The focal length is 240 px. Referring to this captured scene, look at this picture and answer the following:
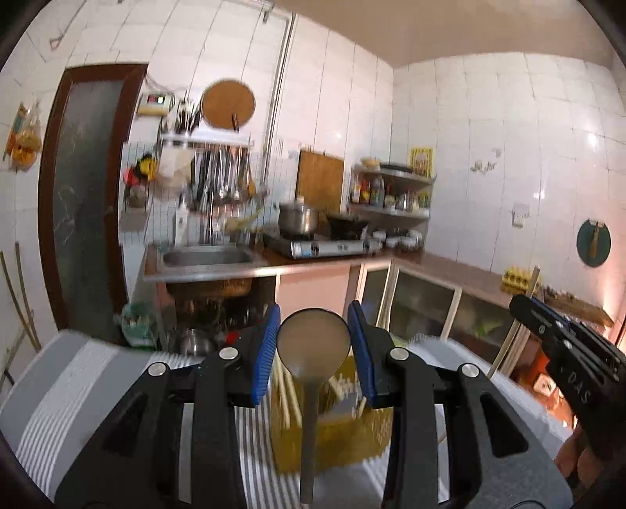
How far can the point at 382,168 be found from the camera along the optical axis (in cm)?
188.4

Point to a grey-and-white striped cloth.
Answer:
(59, 392)

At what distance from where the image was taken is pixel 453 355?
486 millimetres

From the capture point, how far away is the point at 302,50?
143.0 centimetres

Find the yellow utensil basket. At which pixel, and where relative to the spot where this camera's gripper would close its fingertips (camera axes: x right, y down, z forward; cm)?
[344, 435], offset (3.5, 16.7, 7.4)

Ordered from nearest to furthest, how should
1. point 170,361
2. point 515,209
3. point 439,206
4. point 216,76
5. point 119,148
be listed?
point 170,361, point 119,148, point 216,76, point 515,209, point 439,206

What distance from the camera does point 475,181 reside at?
157.7cm

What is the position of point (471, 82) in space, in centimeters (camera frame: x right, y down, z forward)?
(141.0, -148.7, 140.1)

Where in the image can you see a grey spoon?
[313, 345]

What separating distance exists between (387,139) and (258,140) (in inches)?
54.99

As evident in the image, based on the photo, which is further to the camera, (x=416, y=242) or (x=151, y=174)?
(x=416, y=242)

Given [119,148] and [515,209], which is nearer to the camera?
[119,148]

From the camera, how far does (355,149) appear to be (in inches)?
77.93

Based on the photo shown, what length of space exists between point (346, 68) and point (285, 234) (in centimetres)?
162.9

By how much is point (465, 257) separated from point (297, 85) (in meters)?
1.886

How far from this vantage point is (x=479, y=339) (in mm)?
1155

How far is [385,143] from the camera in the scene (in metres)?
2.194

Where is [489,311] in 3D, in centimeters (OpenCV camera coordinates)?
(104.7, 36.9, 111.7)

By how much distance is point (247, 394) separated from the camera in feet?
0.199

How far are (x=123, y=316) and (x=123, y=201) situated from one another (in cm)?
64.4
